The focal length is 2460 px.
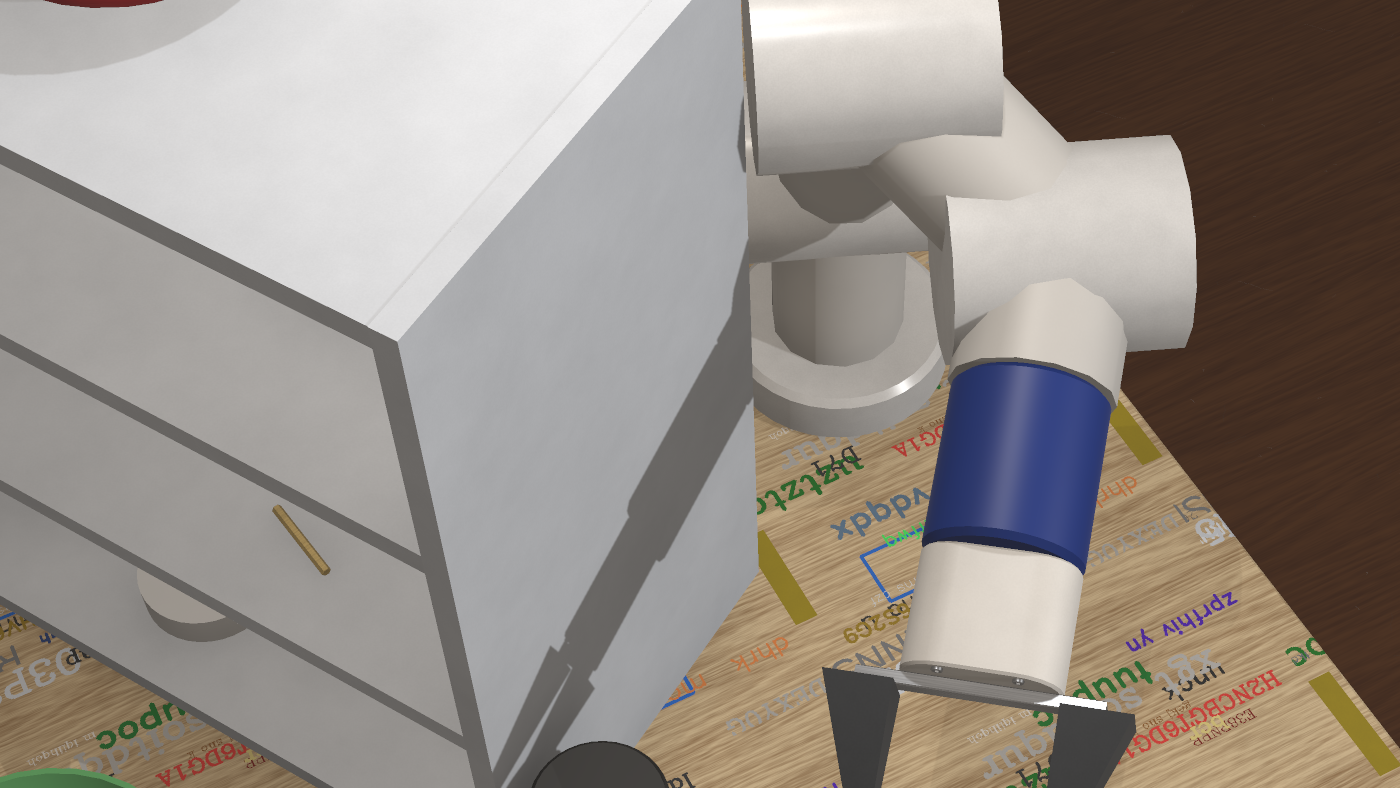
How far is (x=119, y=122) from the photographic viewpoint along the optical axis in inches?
36.48

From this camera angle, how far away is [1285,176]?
8.496ft

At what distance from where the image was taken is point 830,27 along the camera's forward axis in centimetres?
103.4

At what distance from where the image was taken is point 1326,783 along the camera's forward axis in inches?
49.26

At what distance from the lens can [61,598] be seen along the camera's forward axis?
133.0 cm

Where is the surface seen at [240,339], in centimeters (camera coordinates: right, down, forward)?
(-19.6, -2.3, 105.2)

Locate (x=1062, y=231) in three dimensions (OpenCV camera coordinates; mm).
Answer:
(156, -70, 1056)

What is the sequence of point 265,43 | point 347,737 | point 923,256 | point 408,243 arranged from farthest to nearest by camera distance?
point 923,256 → point 347,737 → point 265,43 → point 408,243

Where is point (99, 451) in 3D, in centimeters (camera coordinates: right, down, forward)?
(-29.4, 2.8, 120.4)

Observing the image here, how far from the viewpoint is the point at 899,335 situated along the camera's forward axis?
138.9cm

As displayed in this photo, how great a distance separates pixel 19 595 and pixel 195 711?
0.125 metres

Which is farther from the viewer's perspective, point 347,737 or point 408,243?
point 347,737

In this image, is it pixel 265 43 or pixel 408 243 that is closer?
pixel 408 243

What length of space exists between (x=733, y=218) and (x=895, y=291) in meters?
0.277

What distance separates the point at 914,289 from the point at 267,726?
1.435 ft

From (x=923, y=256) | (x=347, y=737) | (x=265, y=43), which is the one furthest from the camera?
(x=923, y=256)

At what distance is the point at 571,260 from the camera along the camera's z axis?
3.140 ft

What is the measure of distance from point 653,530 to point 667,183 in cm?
21.9

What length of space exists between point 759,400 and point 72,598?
1.287 feet

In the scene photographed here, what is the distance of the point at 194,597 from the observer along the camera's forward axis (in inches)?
45.84

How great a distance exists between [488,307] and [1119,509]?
1.805 feet

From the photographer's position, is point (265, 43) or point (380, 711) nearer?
point (265, 43)

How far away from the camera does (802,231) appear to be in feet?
4.151
